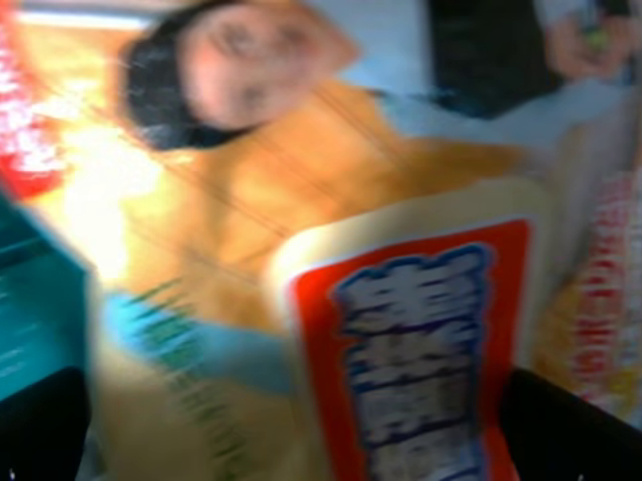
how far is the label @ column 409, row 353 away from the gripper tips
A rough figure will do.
3 cm

